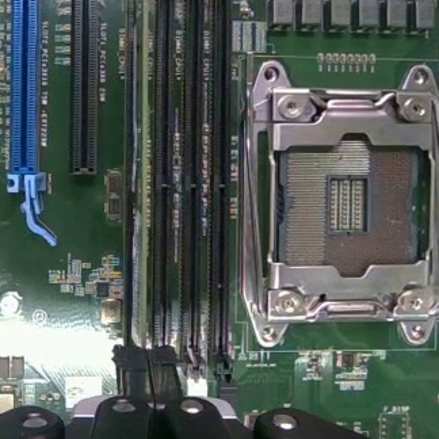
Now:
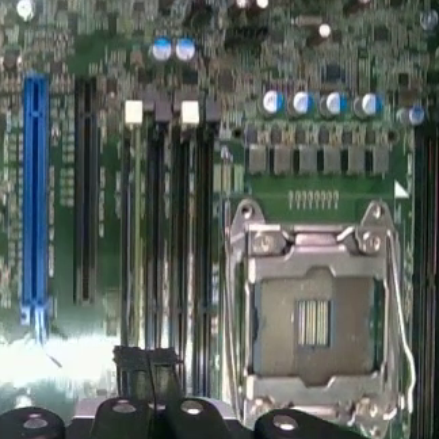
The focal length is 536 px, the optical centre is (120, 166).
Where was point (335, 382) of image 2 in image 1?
[373, 272]
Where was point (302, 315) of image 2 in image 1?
[335, 194]
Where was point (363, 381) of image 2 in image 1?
[406, 270]
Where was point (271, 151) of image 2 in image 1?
[298, 2]
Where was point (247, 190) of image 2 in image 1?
[270, 50]
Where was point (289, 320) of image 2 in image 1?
[319, 200]
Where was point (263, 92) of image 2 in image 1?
out of view
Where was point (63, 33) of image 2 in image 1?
out of view
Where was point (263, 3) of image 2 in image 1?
out of view
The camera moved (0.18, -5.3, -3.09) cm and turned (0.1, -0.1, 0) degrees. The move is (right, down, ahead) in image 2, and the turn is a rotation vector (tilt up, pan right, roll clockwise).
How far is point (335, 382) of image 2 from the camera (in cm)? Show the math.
Same point in image 1: (373, 272)
Lens distortion: small
With the camera's turn undone = (373, 272) rotated by (-0.1, 0.1, 0) degrees = (374, 273)
Disparity in y = 273 - 382 = -109 px
Pixels from centre = 273 - 166 = 107 px
Depth = (focal length * move down - pixels from centre * move ahead) / disparity = (536 * (-5.3) - 107 * (-3.09)) / (-109) = (-2840.8 - (-330.63)) / (-109) = -2510.17 / (-109) = 23.0 cm
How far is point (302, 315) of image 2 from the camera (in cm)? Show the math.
Same point in image 1: (335, 194)
Lens distortion: small
With the camera's turn undone = (335, 194) rotated by (-0.1, 0.1, 0) degrees = (336, 195)
Disparity in y = 195 - 315 = -120 px
Pixels from centre = 195 - 166 = 29 px
Depth = (focal length * move down - pixels from centre * move ahead) / disparity = (536 * (-5.3) - 29 * (-3.09)) / (-120) = (-2840.8 - (-89.61)) / (-120) = -2751.19 / (-120) = 22.9 cm
